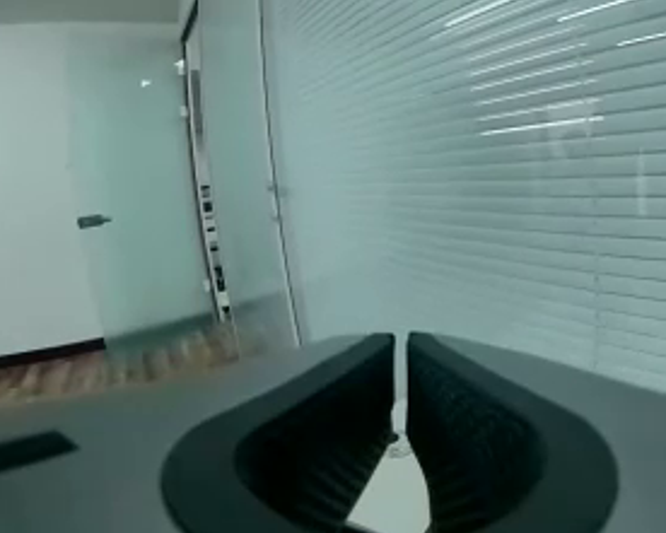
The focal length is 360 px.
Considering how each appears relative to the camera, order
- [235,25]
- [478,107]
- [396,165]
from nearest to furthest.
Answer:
[478,107]
[396,165]
[235,25]

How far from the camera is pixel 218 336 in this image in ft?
8.85

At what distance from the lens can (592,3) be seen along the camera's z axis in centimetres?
24.3

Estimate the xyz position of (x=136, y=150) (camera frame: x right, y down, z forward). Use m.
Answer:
(-1.485, -0.777, 2.549)

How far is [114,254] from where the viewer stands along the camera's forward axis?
2.61 meters

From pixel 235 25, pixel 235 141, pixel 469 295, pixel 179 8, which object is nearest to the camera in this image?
pixel 469 295

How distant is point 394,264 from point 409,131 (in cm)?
25.4

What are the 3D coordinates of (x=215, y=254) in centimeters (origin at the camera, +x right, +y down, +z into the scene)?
(-92.4, -7.5, 294.8)

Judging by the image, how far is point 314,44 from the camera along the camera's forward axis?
73.3cm

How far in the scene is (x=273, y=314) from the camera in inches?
55.95

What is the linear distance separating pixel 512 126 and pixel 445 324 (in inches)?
13.92

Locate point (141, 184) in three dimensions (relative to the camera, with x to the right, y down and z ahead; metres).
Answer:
(-1.440, -0.542, 2.617)

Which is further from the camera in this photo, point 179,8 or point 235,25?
point 179,8

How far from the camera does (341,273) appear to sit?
88.4 cm

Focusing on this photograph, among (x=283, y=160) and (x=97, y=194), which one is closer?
(x=283, y=160)

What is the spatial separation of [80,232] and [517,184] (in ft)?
9.45

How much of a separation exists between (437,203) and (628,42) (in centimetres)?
35.3

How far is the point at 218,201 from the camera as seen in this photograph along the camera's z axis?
187.4 centimetres

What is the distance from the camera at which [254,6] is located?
986mm

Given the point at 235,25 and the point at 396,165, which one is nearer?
the point at 396,165

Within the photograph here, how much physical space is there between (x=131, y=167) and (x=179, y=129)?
1.517 ft

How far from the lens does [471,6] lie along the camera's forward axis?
37.1 cm

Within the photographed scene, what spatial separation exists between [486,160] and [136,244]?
2789mm
